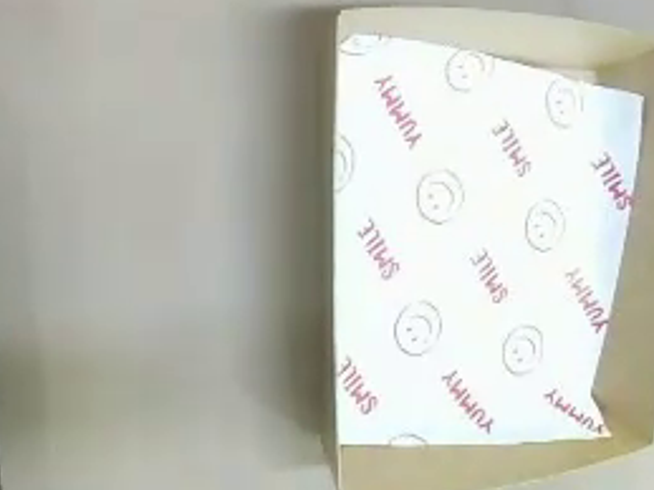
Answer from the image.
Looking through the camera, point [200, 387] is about 27.2 centimetres away.
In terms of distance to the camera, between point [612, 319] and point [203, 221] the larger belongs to point [612, 319].
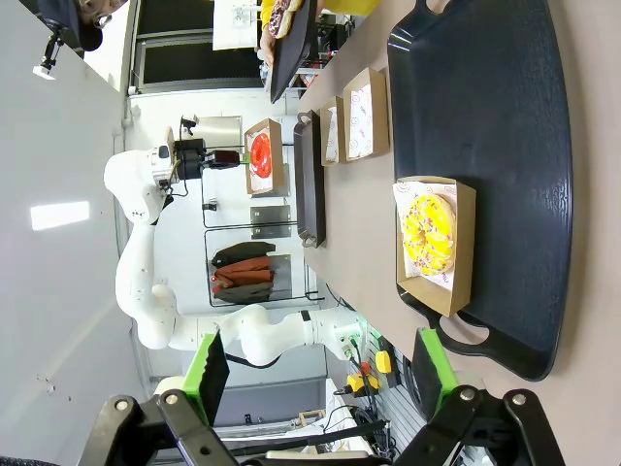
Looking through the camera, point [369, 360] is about 102.8 centimetres away.
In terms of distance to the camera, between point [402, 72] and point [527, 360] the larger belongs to point [402, 72].
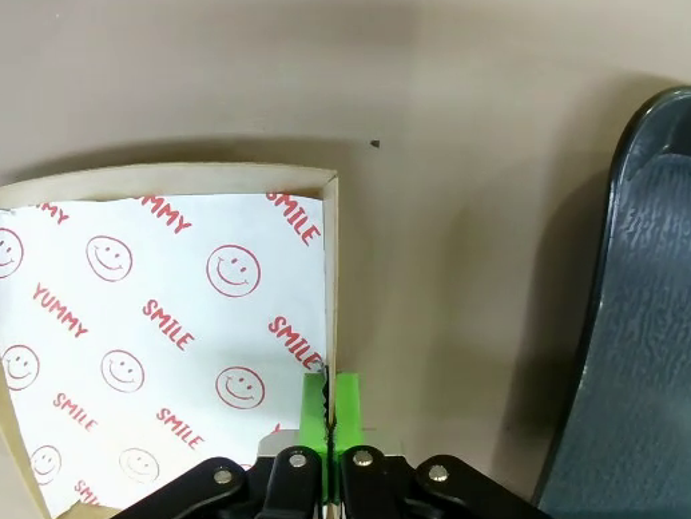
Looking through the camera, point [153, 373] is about 15.7 centimetres away.
